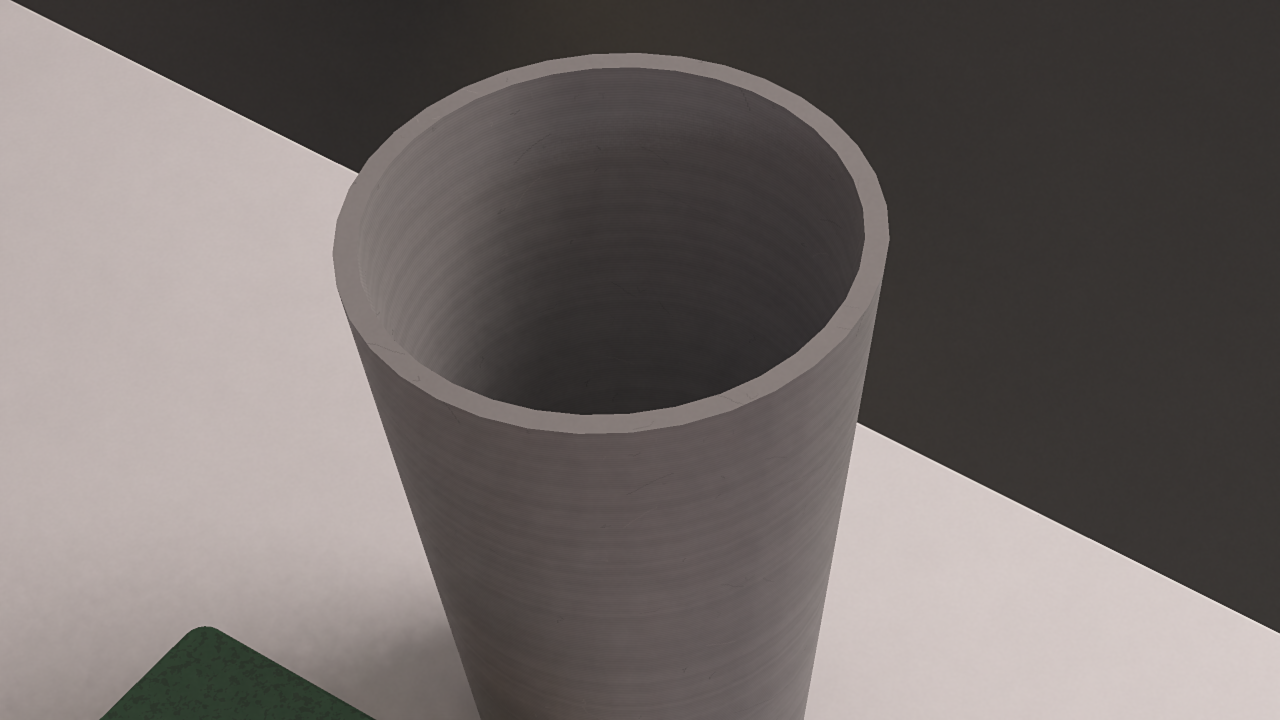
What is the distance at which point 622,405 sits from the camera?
0.40 meters

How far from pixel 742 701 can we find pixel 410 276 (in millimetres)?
73

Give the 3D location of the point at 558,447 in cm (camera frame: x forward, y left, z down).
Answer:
(31.5, 1.0, 1.0)

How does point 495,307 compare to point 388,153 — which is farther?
point 495,307

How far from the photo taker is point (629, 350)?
38.9 cm

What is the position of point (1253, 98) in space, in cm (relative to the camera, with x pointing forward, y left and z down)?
(142.4, -32.3, -13.8)

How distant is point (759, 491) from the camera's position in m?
0.33

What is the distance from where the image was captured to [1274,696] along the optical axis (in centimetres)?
40.0

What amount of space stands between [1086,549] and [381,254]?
134 millimetres

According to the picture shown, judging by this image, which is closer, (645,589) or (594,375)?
(645,589)

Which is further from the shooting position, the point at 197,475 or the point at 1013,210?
the point at 1013,210

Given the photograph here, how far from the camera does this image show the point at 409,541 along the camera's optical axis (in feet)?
1.41

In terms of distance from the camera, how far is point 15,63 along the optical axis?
51.8 centimetres

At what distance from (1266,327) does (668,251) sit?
3.203 feet

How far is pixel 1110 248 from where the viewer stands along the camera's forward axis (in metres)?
1.35

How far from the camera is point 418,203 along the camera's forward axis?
0.35 m

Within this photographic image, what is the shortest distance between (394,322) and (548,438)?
4.7 centimetres
